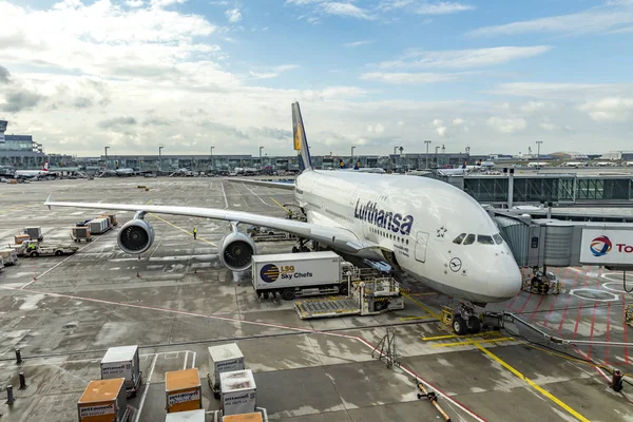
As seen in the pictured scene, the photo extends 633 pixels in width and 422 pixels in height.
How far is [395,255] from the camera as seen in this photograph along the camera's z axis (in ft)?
62.4

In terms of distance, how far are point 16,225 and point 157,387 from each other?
1737 inches

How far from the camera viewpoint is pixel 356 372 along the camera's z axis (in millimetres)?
14414

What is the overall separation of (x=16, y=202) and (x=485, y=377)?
7996cm

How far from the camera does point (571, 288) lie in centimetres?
2461

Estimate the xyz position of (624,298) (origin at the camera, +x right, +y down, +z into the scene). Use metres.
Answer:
(16.46, 4.66, 22.83)

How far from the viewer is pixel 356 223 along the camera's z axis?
2366 centimetres

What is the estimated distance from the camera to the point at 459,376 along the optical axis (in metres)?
14.2

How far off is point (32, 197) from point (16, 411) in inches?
3141

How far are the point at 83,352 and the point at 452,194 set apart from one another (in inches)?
616

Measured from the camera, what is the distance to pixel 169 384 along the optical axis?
11773 mm

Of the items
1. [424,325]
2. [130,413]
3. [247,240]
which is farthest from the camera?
[247,240]

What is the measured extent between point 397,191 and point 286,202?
53715 millimetres

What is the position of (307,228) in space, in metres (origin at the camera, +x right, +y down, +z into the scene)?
(-0.52, 1.02, 24.94)

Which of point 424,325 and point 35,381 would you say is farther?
point 424,325

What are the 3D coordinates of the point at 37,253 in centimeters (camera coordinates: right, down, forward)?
(-2097, 321, 3206)

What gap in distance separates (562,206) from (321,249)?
70.9ft

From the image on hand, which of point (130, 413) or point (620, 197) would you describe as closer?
point (130, 413)

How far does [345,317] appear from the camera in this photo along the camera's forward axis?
19.5m

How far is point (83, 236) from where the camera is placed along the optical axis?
124 feet

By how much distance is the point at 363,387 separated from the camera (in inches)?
531

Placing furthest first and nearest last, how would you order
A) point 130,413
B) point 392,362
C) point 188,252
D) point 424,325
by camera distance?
point 188,252 → point 424,325 → point 392,362 → point 130,413

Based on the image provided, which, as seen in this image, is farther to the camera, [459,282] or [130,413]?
[459,282]
